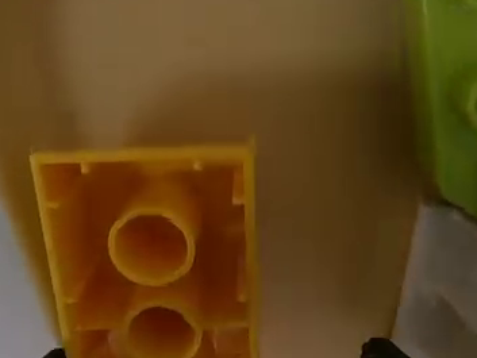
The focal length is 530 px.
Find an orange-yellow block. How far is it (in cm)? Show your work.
Position in the image: (149, 230)
Endpoints: (60, 321), (256, 314)
Size in pixels = sqrt((256 - 60)^2 + (321 - 314)^2) = 196 px
True size: about 3.2 cm
Depth = focal length * true size / size in pixels = 530 * 3.2 / 196 = 8.7 cm
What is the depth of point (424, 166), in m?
0.083
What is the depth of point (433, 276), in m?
0.099
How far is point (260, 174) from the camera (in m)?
0.105
